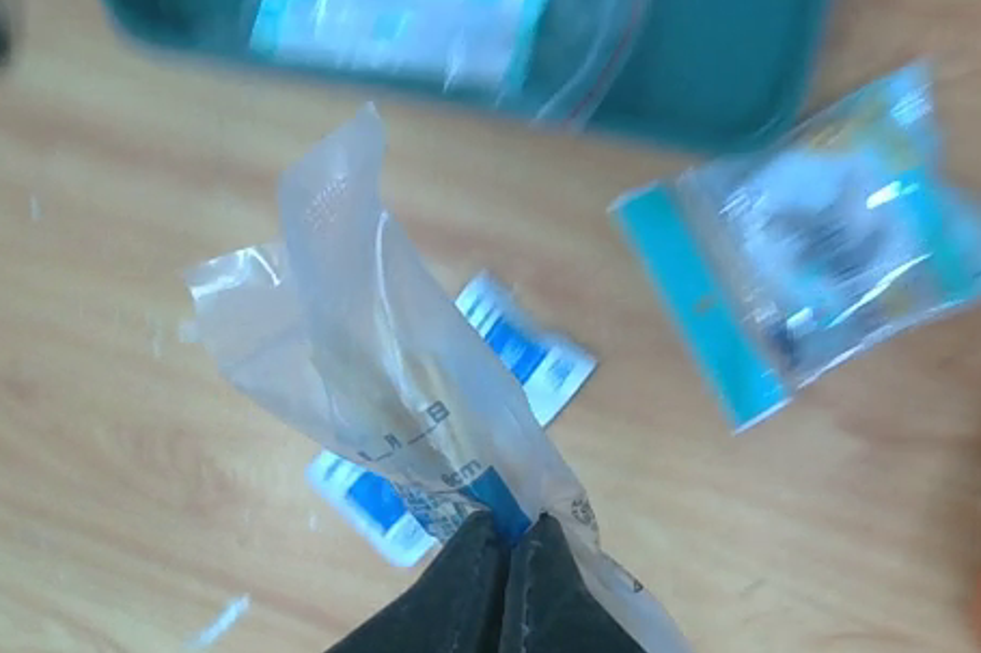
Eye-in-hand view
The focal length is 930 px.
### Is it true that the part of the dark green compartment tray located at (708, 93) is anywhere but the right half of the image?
No.

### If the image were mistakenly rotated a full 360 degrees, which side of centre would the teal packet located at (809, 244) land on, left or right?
Right.

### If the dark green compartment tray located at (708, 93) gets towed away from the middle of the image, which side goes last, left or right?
Left.

